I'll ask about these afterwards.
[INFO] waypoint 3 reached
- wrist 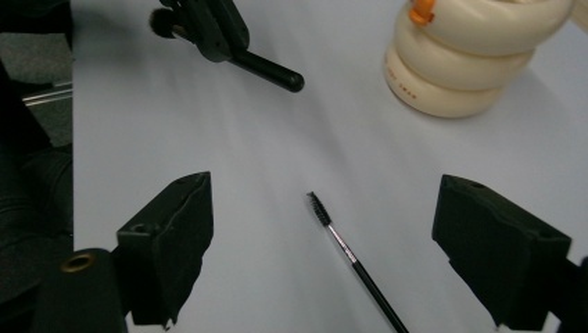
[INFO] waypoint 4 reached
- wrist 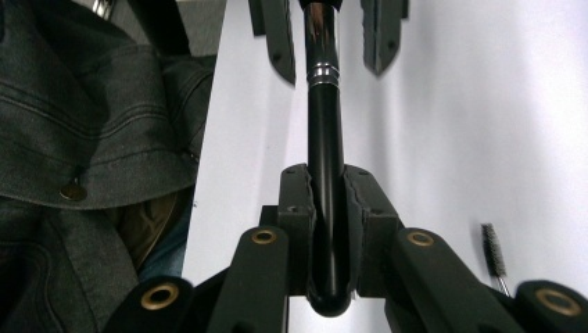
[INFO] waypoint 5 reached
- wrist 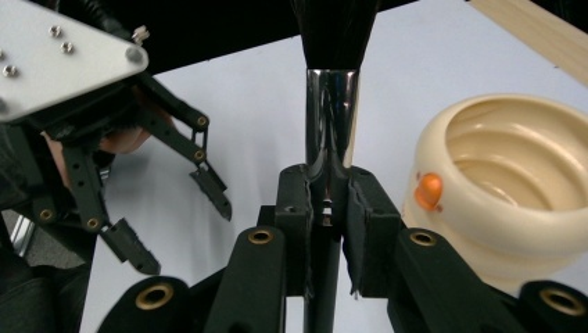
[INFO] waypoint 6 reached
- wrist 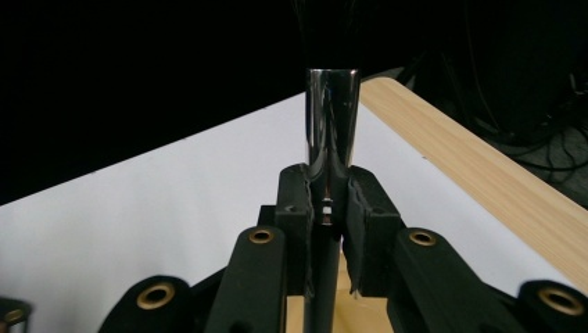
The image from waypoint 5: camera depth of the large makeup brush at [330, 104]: 81 millimetres
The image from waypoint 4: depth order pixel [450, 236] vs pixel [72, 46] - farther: Pixel [72, 46]
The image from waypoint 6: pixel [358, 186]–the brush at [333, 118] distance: 20 millimetres
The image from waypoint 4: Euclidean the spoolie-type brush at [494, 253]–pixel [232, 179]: 153 millimetres
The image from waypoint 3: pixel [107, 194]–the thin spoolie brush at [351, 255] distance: 185 millimetres
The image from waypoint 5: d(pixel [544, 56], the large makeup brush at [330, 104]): 417 millimetres
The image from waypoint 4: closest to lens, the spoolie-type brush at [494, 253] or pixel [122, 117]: The spoolie-type brush at [494, 253]
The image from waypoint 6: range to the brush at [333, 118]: 83 millimetres
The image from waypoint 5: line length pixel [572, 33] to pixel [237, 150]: 435 millimetres
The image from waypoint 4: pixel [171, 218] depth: 278 millimetres
